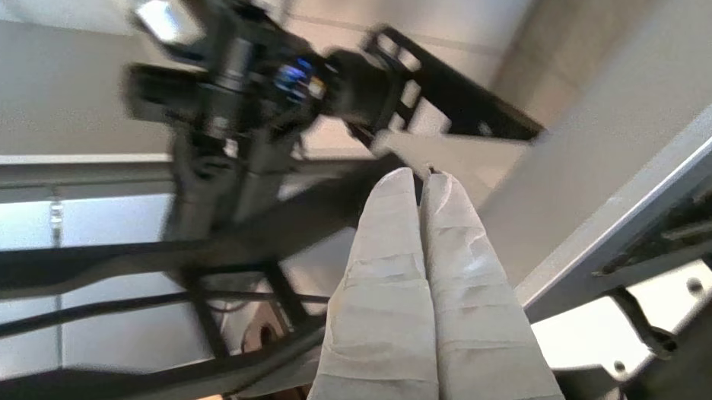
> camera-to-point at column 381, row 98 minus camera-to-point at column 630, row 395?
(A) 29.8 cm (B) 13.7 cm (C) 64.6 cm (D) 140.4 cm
(B)
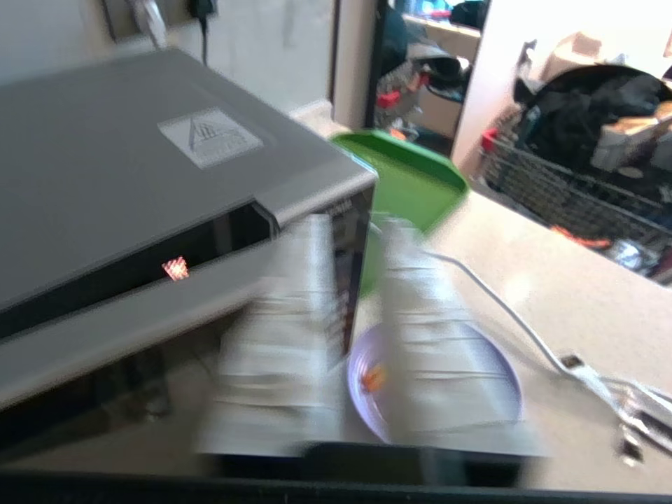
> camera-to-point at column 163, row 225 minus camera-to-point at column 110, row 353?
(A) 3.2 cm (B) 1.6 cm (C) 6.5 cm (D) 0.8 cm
(C)
